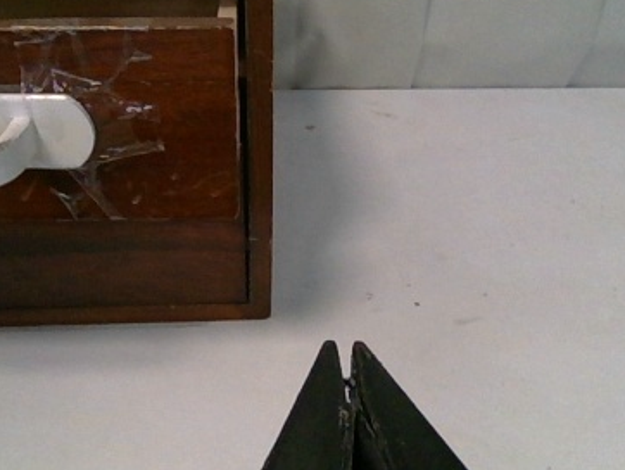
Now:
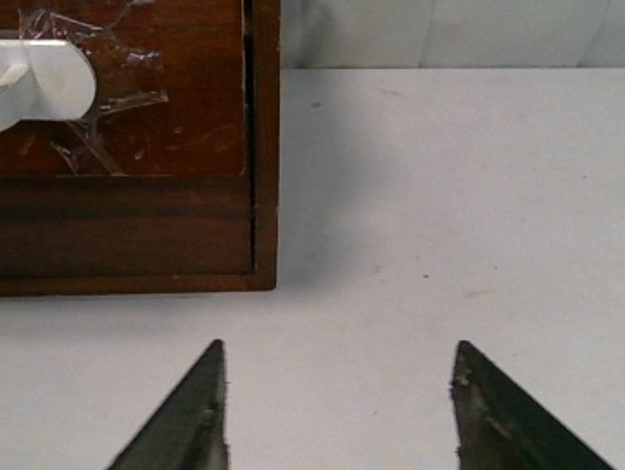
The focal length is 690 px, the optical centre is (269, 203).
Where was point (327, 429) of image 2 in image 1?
hidden
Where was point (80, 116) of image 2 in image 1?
[80, 165]
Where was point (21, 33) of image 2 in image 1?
[23, 88]
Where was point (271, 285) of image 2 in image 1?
[266, 314]
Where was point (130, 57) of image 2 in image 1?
[127, 110]
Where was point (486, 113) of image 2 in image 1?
[477, 134]
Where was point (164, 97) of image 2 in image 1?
[161, 146]
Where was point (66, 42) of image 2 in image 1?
[66, 96]
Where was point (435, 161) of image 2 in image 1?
[427, 185]
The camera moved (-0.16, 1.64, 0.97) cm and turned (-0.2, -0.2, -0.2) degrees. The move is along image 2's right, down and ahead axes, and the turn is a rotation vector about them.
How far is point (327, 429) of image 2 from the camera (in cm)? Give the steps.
Same point in image 1: hidden, so can't triangulate
Depth ≈ 31.2 cm
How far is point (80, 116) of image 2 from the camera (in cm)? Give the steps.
Same point in image 1: (80, 165)
Lens distortion: small
Corrected for the turn = (80, 165) rotated by (0.2, 0.2, 0.2) degrees = (83, 162)
Disparity in y = 162 − 116 = 46 px
Pixels from centre = 162 − 203 = -41 px
Depth = (focal length × move down − pixels from centre × move ahead) / disparity = (690 × 1.64 − (-41) × 0.97) / 46 = (1131.6 − (-39.77)) / 46 = 1171.37 / 46 = 25.5 cm
